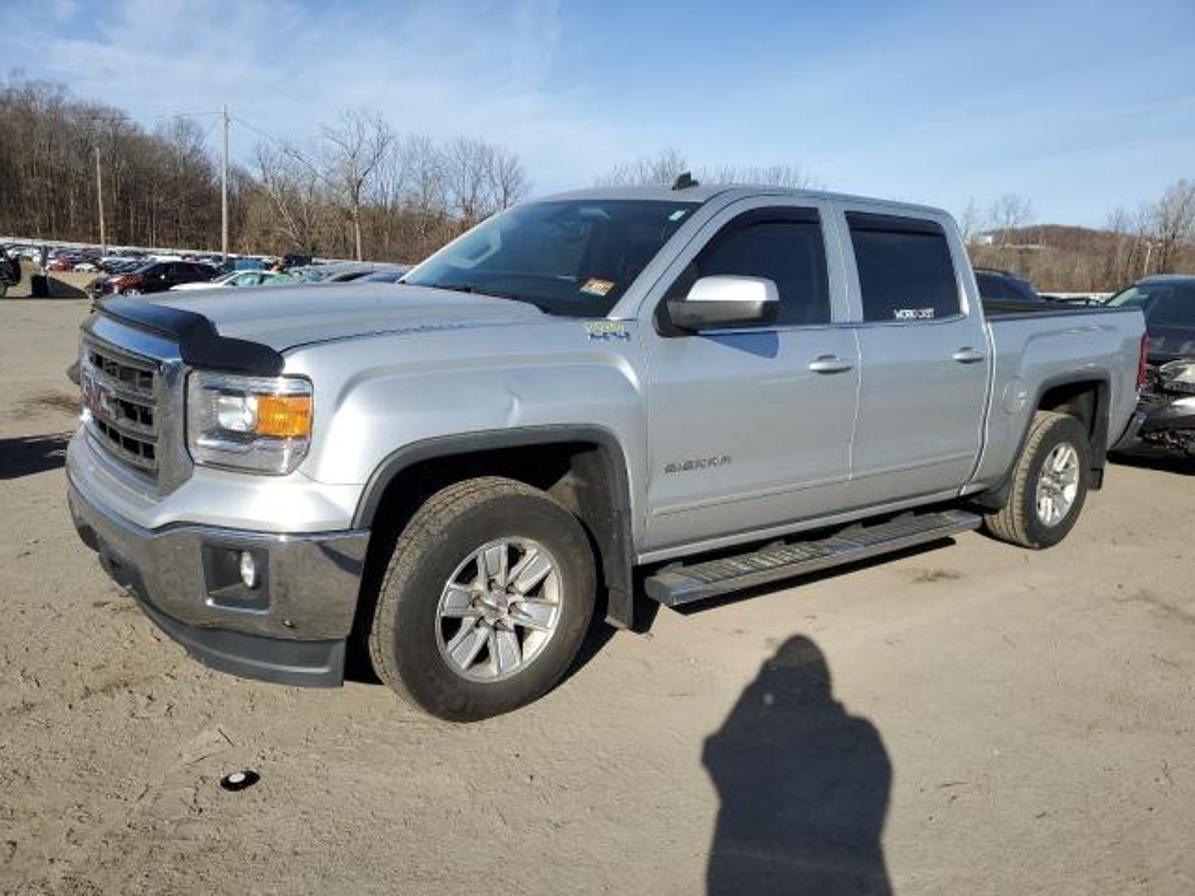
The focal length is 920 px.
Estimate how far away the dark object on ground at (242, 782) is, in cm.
296.3
